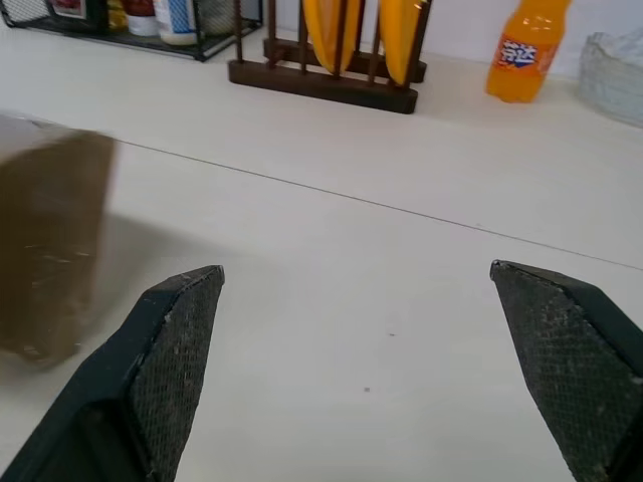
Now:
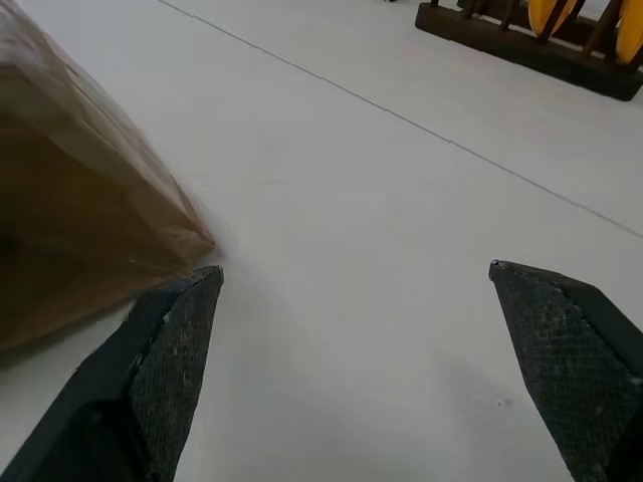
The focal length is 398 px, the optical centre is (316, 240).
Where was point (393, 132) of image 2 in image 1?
[228, 182]
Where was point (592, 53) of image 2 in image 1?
[375, 80]
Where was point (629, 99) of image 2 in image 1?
[412, 112]
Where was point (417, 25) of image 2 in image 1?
[231, 80]
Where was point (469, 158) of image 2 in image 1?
[299, 189]
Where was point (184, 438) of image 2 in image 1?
on the gripper
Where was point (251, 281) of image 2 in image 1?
hidden
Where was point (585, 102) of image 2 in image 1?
[382, 121]
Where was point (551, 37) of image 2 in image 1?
[343, 72]
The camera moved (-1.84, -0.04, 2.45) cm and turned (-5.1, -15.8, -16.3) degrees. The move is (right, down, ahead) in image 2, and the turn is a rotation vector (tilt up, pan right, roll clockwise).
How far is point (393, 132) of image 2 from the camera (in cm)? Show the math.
In image 1: (228, 182)
Lens distortion: small
Without the rotation = (228, 182) rotated by (5.1, 15.8, 16.3) degrees = (362, 140)
Shift in x = 362 - 393 = -31 px
Pixels from centre = 362 - 316 = 46 px
Depth = (focal length × move right - pixels from centre × move ahead) / shift = (398 × (-1.84) - 46 × 2.45) / (-31) = (-732.32 - 112.7) / (-31) = -845.02 / (-31) = 27.3 cm
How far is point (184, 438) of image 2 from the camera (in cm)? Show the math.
In image 1: it moves with the camera, so can't triangulate
Depth ≈ 7.6 cm
